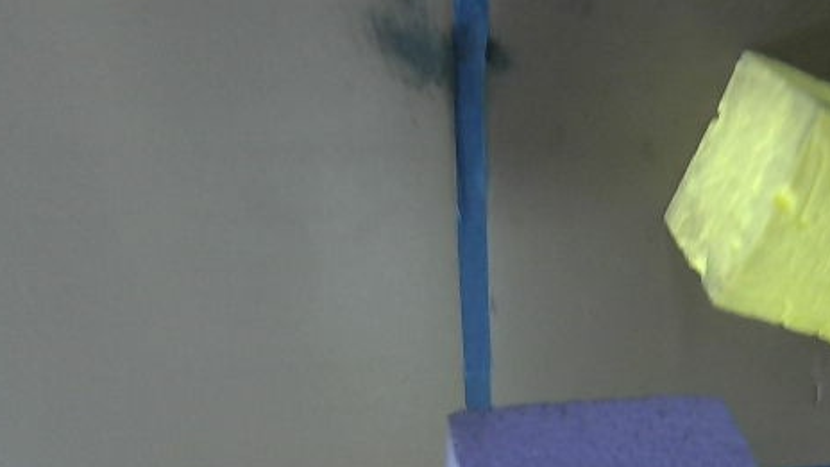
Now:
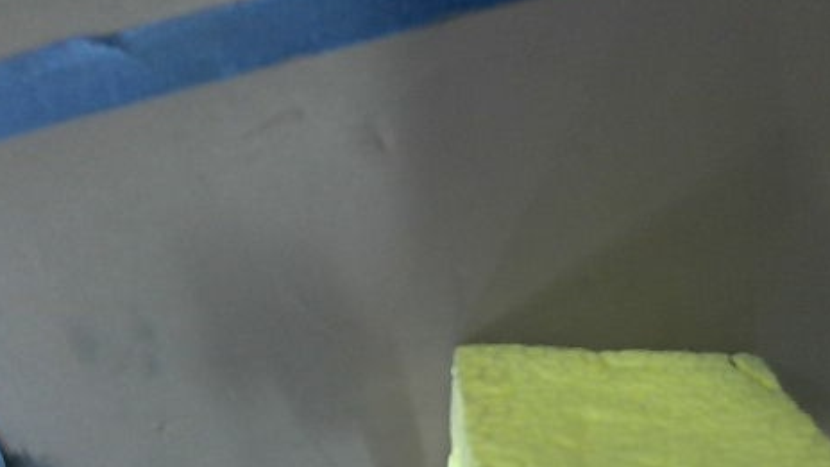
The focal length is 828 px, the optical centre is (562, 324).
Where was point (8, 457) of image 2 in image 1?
[489, 41]
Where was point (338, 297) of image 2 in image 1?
[698, 3]
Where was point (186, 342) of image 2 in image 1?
[611, 3]
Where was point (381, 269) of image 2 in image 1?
out of view
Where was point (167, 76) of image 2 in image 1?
out of view
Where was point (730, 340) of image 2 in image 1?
out of view
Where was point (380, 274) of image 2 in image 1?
out of view
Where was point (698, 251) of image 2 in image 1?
out of view
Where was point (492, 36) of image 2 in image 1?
out of view
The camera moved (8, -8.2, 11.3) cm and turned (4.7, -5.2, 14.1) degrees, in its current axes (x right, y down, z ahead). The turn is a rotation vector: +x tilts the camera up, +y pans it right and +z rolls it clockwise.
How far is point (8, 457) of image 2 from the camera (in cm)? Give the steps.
In image 1: (489, 41)
Lens distortion: small
With the camera's turn undone = (489, 41) rotated by (-4.7, 5.2, -14.1) degrees = (508, 132)
Parallax in x = 508 − 8 = 500 px
Pixels from centre = 508 − 562 = -54 px
Depth = (focal length × move right − pixels from centre × move ahead) ÷ parallax = (828 × 8 − (-54) × 11.3) ÷ 500 = (6624 − (-610.2)) ÷ 500 = 7234.2 ÷ 500 = 14.5 cm
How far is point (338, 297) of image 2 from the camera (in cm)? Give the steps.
In image 1: (698, 3)
Lens distortion: small
With the camera's turn undone = (698, 3) rotated by (-4.7, 5.2, -14.1) degrees = (697, 42)
Parallax in x = 697 − 338 = 359 px
Pixels from centre = 697 − 562 = 135 px
Depth = (focal length × move right − pixels from centre × move ahead) ÷ parallax = (828 × 8 − 135 × 11.3) ÷ 359 = (6624 − 1525.5) ÷ 359 = 5098.5 ÷ 359 = 14.2 cm
